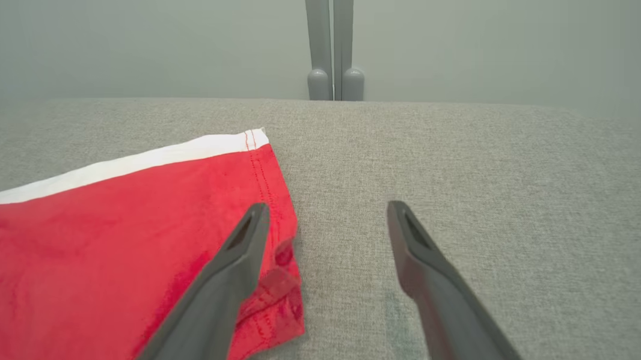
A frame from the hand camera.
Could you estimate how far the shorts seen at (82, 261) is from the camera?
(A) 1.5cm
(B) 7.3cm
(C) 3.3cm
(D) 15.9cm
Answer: (D)
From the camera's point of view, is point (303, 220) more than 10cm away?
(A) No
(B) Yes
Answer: (B)
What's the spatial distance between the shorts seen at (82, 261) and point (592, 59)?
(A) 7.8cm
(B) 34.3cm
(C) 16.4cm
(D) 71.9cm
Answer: (D)
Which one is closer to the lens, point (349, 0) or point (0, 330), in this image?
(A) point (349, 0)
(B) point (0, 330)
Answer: (B)
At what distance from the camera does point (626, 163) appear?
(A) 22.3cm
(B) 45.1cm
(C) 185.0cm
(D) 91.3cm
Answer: (A)
